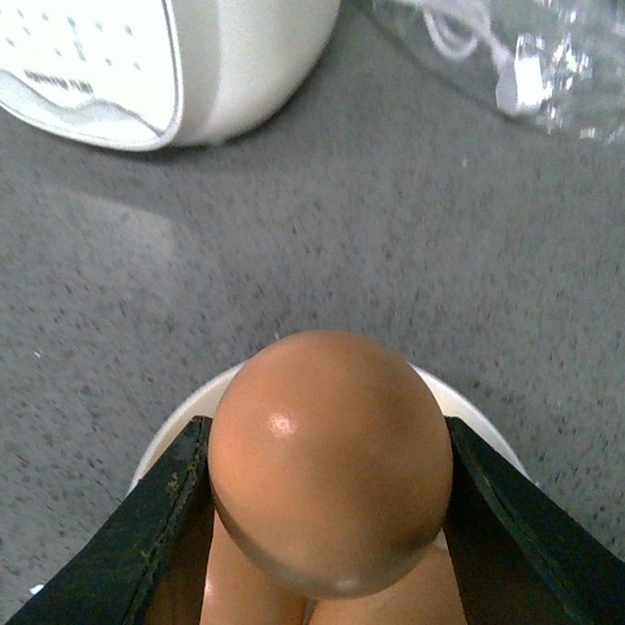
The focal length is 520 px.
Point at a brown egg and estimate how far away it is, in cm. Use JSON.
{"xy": [332, 461], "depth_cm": 7.6}
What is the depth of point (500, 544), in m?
0.07
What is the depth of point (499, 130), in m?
0.32
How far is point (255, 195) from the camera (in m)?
0.30
